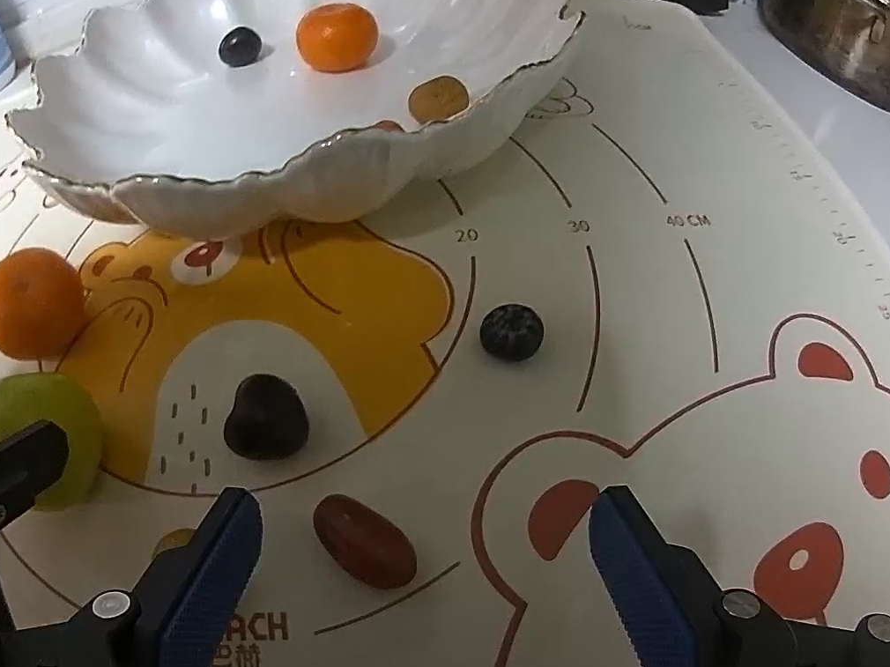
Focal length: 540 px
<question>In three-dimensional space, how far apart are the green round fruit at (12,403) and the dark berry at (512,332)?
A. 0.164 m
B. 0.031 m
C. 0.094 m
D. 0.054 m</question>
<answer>A.</answer>
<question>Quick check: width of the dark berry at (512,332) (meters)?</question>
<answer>0.021 m.</answer>
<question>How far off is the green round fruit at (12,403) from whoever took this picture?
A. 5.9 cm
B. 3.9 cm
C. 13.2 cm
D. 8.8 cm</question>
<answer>C.</answer>
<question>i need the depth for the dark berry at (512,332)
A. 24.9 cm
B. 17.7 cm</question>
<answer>B.</answer>
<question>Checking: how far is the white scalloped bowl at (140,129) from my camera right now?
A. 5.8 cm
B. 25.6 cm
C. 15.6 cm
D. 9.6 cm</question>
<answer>B.</answer>
